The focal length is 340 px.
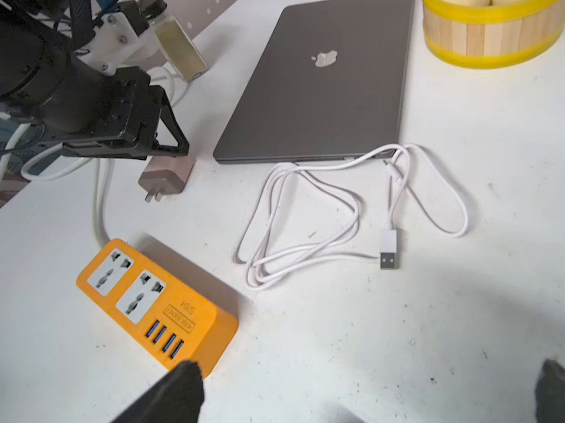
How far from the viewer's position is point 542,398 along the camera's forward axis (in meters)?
0.088

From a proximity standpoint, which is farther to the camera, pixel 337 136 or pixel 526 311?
pixel 337 136

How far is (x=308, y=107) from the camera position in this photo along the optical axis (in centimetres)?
38.9

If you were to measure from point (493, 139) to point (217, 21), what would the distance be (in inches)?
20.59

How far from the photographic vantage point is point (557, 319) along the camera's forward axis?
0.198 meters

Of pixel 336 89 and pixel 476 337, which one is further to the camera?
pixel 336 89

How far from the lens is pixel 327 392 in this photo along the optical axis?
0.243 metres

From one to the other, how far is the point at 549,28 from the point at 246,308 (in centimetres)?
39.0

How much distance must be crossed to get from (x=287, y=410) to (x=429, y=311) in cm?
11.9

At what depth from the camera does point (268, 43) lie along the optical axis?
0.497 meters

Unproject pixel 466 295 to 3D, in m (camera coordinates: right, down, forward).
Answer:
(0.135, 0.059, 0.231)

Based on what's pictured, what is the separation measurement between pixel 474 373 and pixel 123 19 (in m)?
0.443

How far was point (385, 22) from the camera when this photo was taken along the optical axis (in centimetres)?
42.1

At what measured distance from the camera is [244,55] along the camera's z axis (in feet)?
1.727

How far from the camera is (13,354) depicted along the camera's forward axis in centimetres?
38.3

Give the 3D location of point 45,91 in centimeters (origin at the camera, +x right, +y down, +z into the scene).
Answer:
(-16.2, -8.1, 28.0)

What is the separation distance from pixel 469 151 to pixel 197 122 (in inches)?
13.52

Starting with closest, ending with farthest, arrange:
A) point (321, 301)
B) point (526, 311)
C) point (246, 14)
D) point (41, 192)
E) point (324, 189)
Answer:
point (526, 311)
point (321, 301)
point (324, 189)
point (41, 192)
point (246, 14)

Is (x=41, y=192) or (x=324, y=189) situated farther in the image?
(x=41, y=192)

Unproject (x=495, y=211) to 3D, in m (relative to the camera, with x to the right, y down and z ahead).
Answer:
(0.176, 0.001, 0.250)

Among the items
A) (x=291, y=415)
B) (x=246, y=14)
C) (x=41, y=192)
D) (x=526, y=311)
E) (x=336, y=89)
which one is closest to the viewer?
(x=526, y=311)

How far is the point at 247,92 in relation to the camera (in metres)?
0.450

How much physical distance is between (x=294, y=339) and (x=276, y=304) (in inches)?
1.25
